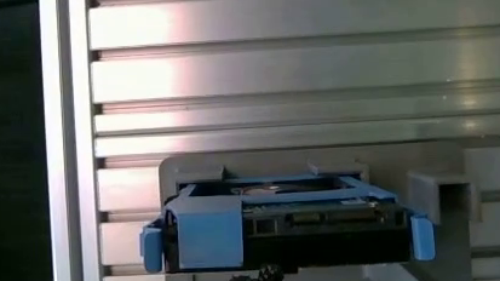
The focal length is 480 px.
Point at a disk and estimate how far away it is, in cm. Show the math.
Location: (285, 225)
Opposite edges: (144, 227), (427, 216)
Span in the image = √((427 - 144)² + (227 - 216)²) = 283 px
Real span ≈ 11.4 cm
Distance = focal length × real span / span in the image = 480 × 11.4 / 283 = 19.3 cm
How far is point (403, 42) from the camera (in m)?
0.347
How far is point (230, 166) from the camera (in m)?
0.345
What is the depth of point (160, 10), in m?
0.355
